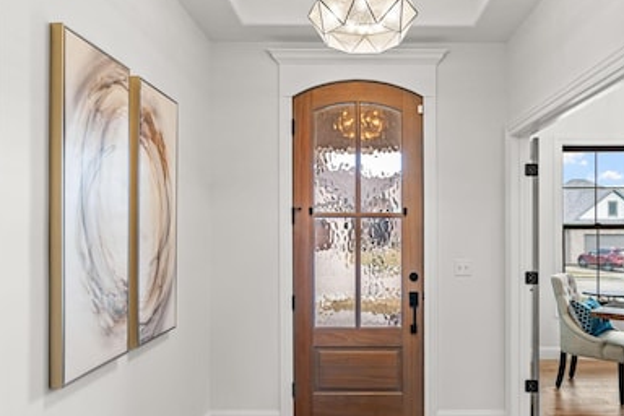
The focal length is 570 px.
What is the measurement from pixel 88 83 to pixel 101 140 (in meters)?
0.21

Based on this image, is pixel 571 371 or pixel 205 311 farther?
pixel 571 371

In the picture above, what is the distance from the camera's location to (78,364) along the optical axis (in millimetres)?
2001

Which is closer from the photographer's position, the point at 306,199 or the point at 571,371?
the point at 306,199

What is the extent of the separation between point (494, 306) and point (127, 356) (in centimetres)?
241

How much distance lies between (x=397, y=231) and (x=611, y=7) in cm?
200

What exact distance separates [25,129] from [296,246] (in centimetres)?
228

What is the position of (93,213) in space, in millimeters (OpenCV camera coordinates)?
(-790, 25, 2143)

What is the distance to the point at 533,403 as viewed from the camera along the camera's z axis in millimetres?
3569

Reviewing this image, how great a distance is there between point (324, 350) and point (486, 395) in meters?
1.16

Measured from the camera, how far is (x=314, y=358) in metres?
3.85

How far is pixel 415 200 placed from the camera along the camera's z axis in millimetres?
3837

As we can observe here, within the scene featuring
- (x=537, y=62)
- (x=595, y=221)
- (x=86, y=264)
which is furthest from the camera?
(x=595, y=221)

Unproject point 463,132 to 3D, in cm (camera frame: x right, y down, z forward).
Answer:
(104, -51, 383)

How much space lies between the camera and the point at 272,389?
12.6ft

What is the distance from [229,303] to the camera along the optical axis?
3906mm

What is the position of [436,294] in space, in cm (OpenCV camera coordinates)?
(85, 60, 378)

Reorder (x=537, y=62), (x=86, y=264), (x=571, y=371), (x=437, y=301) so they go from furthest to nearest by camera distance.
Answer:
(x=571, y=371) → (x=437, y=301) → (x=537, y=62) → (x=86, y=264)

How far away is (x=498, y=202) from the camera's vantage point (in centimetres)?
378

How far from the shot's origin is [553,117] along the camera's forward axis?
3.07 meters

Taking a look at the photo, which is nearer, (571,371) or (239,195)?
(239,195)

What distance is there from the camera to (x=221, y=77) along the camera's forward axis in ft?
13.1

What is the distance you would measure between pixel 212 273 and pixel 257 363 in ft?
2.25
